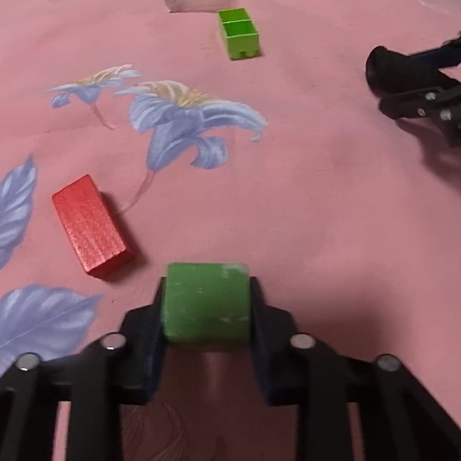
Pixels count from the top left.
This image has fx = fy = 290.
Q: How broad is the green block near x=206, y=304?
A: ~3.0 cm
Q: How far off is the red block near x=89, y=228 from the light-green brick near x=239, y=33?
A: ~15.8 cm
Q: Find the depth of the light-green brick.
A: ~17.0 cm
